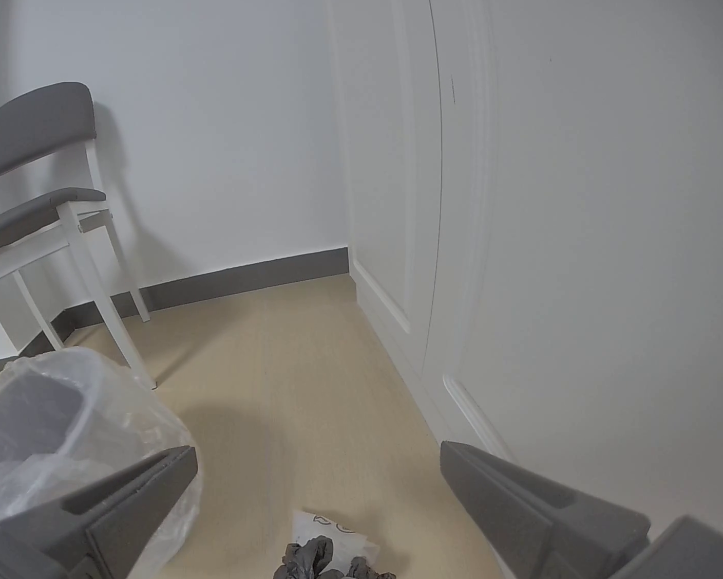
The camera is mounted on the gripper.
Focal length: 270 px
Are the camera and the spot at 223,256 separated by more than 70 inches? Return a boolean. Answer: False
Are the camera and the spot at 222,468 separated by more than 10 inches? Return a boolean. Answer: True
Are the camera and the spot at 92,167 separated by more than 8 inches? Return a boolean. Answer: True
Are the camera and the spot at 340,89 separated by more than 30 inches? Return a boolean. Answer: False
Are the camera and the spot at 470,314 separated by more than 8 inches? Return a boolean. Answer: True
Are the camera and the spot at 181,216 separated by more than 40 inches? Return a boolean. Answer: False
